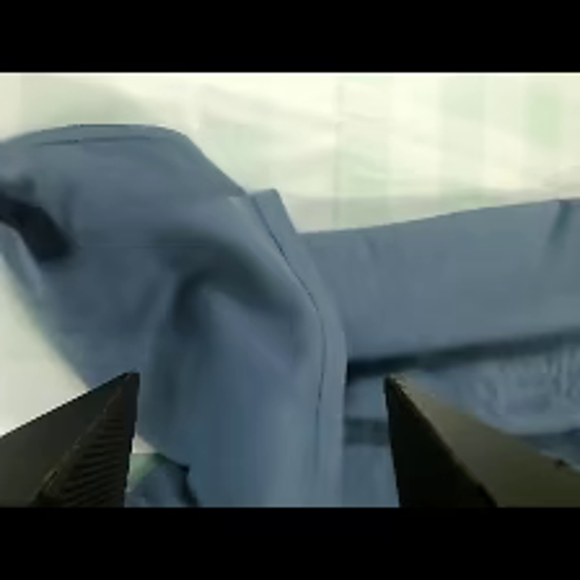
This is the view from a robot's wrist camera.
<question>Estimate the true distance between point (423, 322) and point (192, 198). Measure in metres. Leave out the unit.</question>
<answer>0.157</answer>
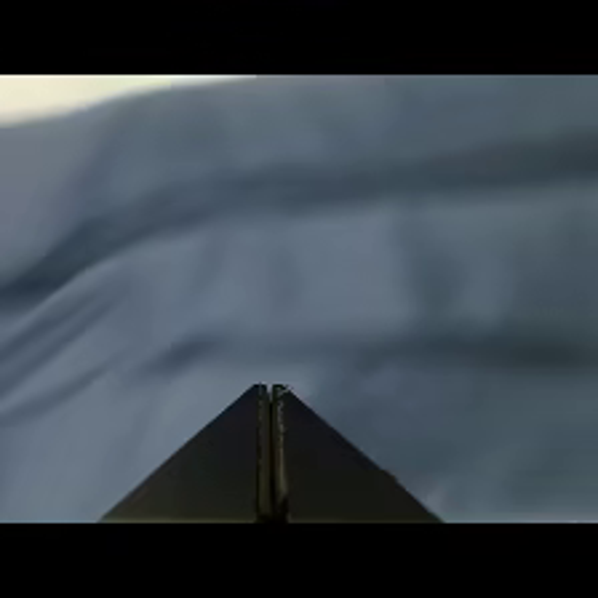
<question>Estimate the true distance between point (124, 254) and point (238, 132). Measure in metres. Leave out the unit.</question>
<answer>0.066</answer>
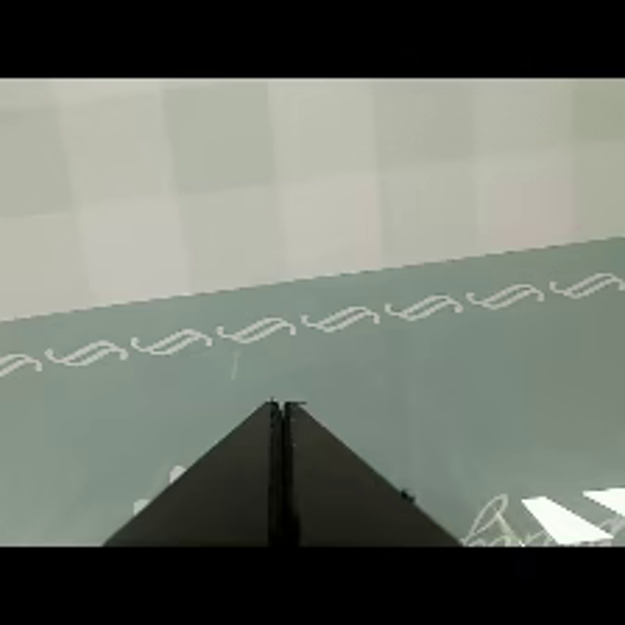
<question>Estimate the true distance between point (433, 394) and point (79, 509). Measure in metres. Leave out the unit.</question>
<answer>0.160</answer>
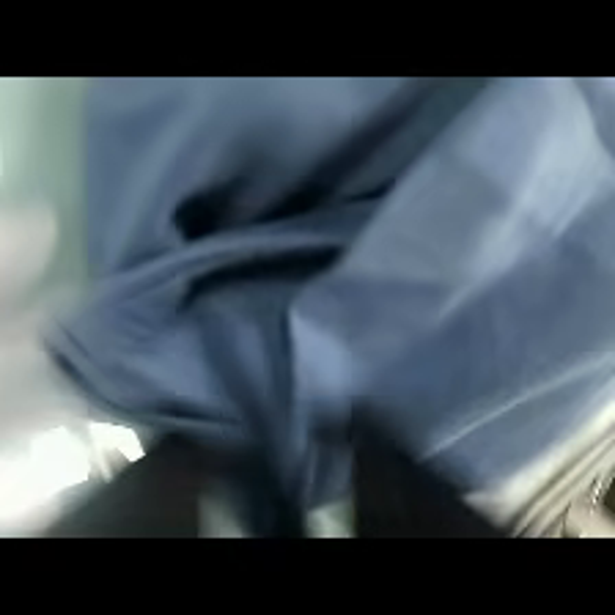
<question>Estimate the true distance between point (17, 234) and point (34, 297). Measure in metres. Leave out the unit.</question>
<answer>0.015</answer>
